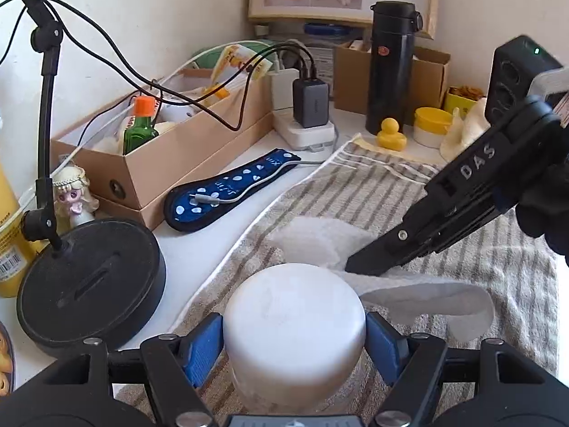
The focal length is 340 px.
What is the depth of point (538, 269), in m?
0.290
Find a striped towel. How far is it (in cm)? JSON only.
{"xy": [502, 262], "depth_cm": 29.6}
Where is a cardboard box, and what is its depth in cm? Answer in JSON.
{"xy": [160, 153], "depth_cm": 32.7}
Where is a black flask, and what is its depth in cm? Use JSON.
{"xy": [390, 66], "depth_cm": 42.8}
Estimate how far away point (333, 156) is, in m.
0.443
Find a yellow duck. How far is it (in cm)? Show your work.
Location: (390, 135)
Edge pixels: (380, 130), (407, 141)
Size in pixels = sqrt((407 - 380)^2 + (141 - 130)^2) = 29 px
Actual size: about 4.2 cm
Depth = focal length * actual size / size in pixels = 340 * 4.2 / 29 = 49.2 cm
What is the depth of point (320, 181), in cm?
38.9
